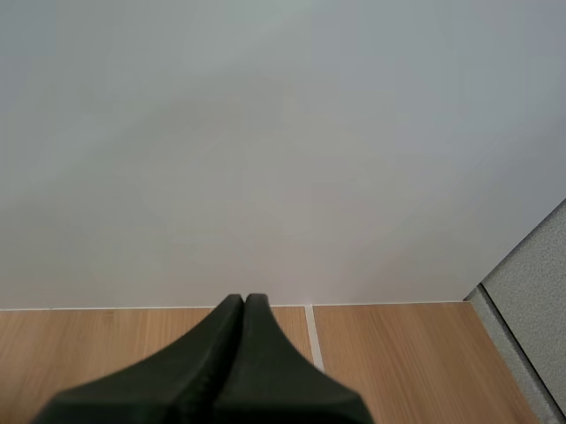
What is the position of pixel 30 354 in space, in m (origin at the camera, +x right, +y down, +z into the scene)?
(-0.308, 0.169, 0.411)

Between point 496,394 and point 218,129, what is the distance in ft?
1.591

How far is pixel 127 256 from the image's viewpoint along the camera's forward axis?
15.36 inches

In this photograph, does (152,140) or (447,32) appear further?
(152,140)

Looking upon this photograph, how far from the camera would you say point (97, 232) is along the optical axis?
14.01 inches

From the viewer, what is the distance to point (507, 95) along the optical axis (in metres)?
0.288

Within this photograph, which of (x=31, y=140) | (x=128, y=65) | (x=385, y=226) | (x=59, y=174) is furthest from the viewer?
(x=385, y=226)

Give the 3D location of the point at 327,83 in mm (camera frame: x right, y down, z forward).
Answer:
(33, -102, 264)

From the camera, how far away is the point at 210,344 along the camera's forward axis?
7.6 centimetres

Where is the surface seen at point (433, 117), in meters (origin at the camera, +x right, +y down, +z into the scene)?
(0.129, -0.086, 0.296)

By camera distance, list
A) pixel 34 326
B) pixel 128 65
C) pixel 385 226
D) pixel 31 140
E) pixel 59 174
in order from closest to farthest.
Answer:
1. pixel 128 65
2. pixel 31 140
3. pixel 59 174
4. pixel 385 226
5. pixel 34 326

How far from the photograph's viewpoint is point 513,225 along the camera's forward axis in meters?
0.422

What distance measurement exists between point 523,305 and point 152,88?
519 millimetres

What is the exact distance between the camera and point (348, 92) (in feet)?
0.891

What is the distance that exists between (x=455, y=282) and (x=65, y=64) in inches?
21.01

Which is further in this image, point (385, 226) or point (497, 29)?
point (385, 226)

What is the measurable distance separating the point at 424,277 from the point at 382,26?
1.186ft

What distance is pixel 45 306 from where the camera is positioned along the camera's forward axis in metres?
0.450

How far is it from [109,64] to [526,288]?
0.538 metres

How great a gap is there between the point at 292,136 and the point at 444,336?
39.8 centimetres

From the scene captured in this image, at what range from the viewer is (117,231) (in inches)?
14.08

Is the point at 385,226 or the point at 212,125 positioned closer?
the point at 212,125

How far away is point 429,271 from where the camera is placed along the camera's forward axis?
48.0 centimetres
